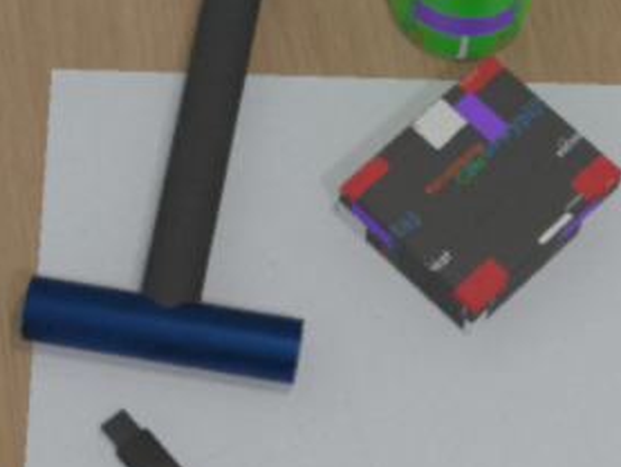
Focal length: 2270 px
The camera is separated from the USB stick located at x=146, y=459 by 0.893 m.
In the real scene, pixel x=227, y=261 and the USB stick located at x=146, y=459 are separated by 0.094 m, point to point.
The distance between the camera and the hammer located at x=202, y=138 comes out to 0.931 m.
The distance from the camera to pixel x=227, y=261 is 0.937 m.
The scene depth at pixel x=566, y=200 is 0.920 m.
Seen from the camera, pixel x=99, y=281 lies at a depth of 0.931 m.
